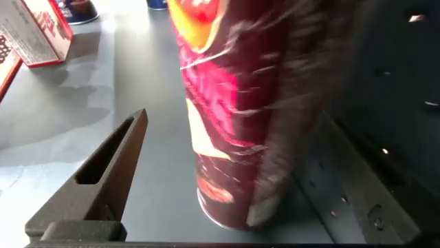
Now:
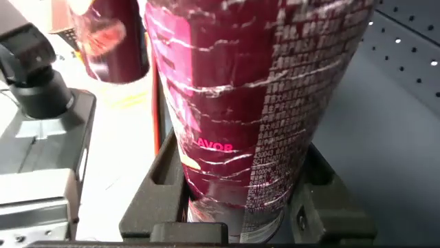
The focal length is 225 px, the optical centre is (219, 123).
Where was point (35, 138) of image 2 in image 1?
out of view
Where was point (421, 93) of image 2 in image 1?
hidden
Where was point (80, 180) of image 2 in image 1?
out of view
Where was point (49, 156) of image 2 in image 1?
out of view
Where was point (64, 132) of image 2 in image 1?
out of view
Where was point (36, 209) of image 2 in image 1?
out of view
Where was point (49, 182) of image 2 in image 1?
out of view
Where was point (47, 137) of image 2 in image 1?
out of view
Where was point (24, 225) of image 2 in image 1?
out of view
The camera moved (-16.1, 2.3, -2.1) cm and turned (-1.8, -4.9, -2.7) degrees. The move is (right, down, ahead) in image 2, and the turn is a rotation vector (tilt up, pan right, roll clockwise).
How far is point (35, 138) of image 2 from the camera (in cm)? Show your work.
Match in image 1: out of view, so can't triangulate
Depth by eye ≈ 40.6 cm
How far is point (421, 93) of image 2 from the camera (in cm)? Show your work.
Match in image 1: hidden, so can't triangulate
Depth by eye ≈ 24.6 cm
